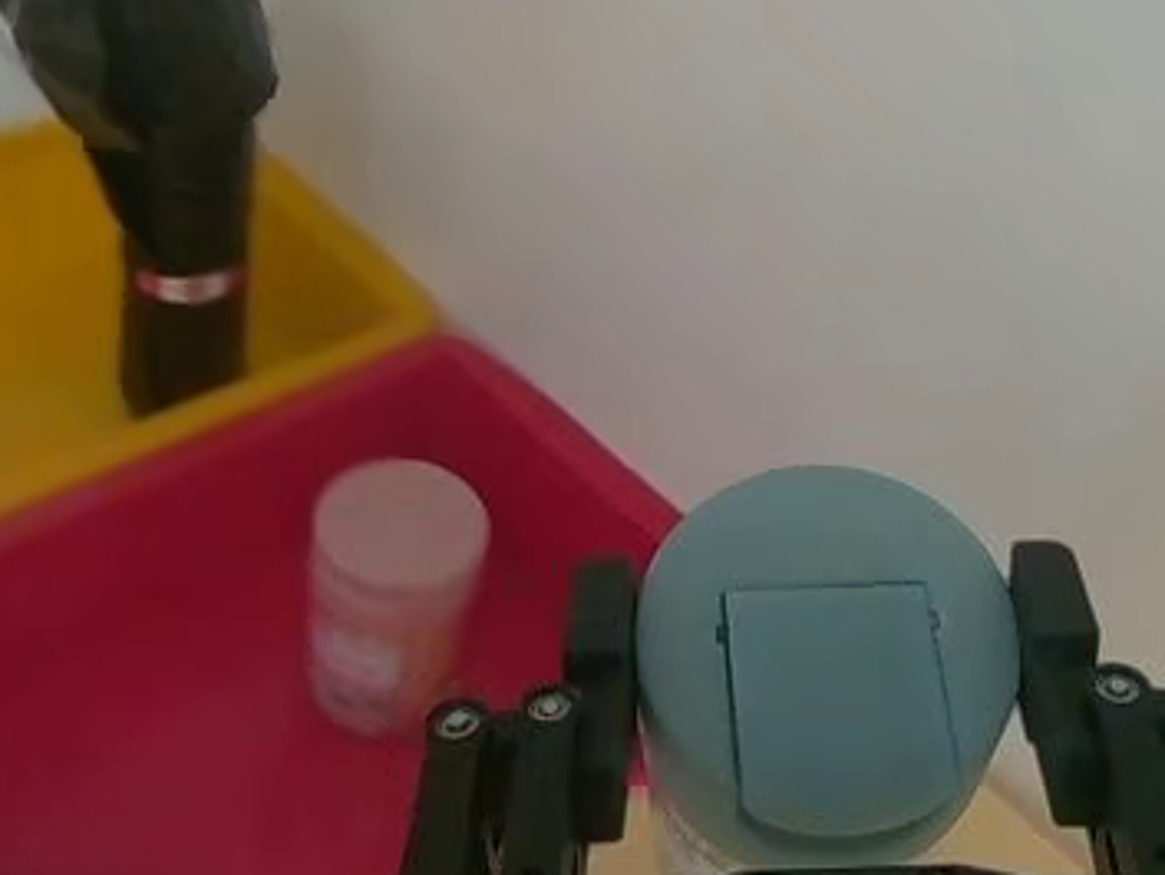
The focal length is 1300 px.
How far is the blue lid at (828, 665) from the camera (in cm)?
16.1
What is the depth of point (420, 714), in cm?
40.5
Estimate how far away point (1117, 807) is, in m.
0.142
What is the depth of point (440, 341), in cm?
46.2
